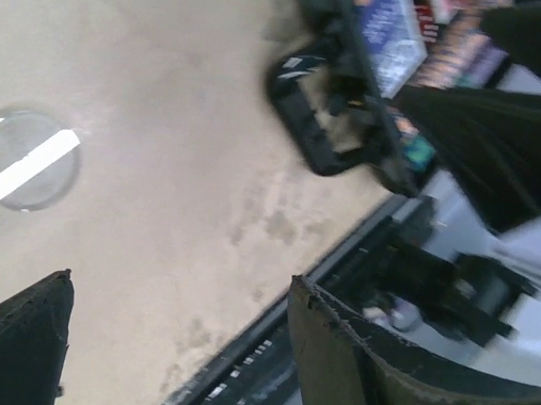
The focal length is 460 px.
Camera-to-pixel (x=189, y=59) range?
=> approx. 30.2 centimeters
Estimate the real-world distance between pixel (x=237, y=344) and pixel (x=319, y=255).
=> approx. 12.7 centimeters
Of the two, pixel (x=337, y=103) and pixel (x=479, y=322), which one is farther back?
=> pixel (x=479, y=322)
